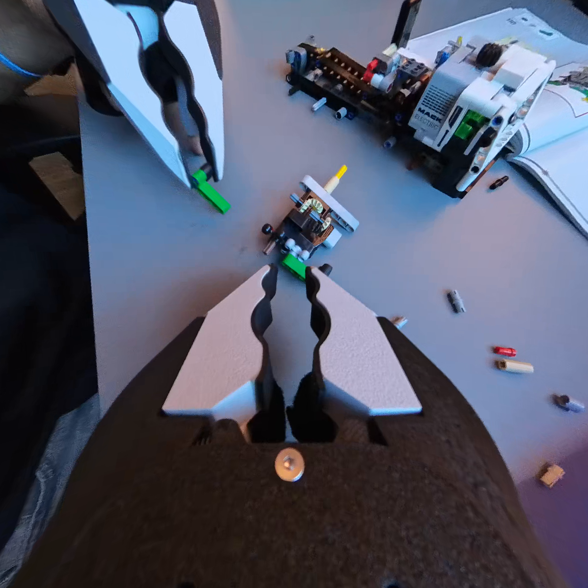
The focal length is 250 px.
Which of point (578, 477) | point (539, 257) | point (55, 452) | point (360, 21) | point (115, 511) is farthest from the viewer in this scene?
point (360, 21)

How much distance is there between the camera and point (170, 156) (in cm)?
16.2

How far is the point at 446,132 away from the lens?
0.174 meters

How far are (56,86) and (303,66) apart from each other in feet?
1.176

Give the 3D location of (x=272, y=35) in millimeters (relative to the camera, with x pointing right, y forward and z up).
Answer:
(-25, 283, 296)

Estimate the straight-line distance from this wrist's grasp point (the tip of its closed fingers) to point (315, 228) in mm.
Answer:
42

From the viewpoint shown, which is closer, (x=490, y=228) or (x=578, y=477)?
(x=578, y=477)

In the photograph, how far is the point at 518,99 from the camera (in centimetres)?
15.2

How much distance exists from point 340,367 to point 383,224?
0.156 metres

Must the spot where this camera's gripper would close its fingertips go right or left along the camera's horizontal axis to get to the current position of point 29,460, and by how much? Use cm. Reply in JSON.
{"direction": "left", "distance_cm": 22.1}

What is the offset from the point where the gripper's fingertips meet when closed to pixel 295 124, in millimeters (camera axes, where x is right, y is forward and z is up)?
(2, 83, 146)

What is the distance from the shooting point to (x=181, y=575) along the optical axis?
0.122ft

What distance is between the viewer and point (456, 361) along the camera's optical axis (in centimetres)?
16.0

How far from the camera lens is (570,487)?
0.447 feet

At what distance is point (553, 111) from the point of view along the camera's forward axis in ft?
0.675

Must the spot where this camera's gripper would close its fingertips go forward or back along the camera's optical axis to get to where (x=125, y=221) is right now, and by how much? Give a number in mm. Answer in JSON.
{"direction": "forward", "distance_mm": 46}

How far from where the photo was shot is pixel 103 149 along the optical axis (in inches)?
8.85

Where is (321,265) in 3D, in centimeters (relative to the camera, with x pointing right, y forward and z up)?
(1.9, 17.1, 2.0)

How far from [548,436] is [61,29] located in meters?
0.356

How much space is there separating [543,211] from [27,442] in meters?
0.463

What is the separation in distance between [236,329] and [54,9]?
0.642 feet

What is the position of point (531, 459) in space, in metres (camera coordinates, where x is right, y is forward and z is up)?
(0.136, 0.141, -0.094)

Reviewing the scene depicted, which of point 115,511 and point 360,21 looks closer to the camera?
point 115,511

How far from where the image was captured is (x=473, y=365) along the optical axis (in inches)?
6.26

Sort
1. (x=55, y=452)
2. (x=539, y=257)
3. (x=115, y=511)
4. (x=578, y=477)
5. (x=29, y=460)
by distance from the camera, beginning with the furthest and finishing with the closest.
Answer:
(x=55, y=452)
(x=29, y=460)
(x=539, y=257)
(x=578, y=477)
(x=115, y=511)

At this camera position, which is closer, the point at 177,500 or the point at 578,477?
the point at 177,500

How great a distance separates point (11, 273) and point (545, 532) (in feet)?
1.301
